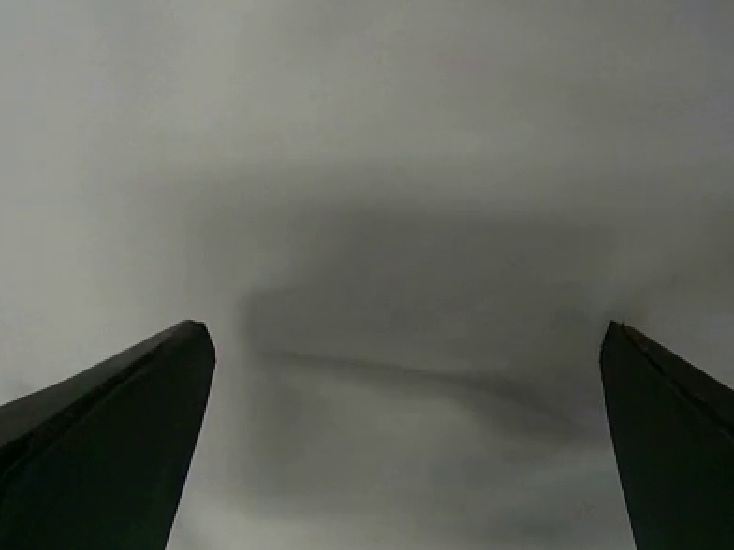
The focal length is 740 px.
Operator: Using depth, how far is the surface at [439, 459] from the surface at [710, 416]?
[a] 23.5 centimeters [b] 9.2 centimeters [c] 14.7 centimeters
Robot: b
Operator: Report the point-to-point distance between the surface at [506, 549] and the surface at [585, 384].
[a] 2.6 centimeters [b] 5.3 centimeters [c] 1.3 centimeters [d] 0.6 centimeters
Robot: b
Operator: The surface at [710, 416] — depth?
[a] 40.5 centimeters [b] 84.2 centimeters [c] 9.4 centimeters [d] 19.5 centimeters
Robot: c
Operator: Distance of the surface at [585, 384] from the lens?
[a] 31.0 centimeters [b] 16.1 centimeters
Robot: b
Operator: Report the depth value at the surface at [506, 549].
[a] 18.5 centimeters [b] 38.7 centimeters
Robot: a
Operator: Distance of the surface at [439, 459] from the lens?
[a] 78.8 centimeters [b] 165.8 centimeters [c] 17.8 centimeters [d] 37.4 centimeters
Robot: c
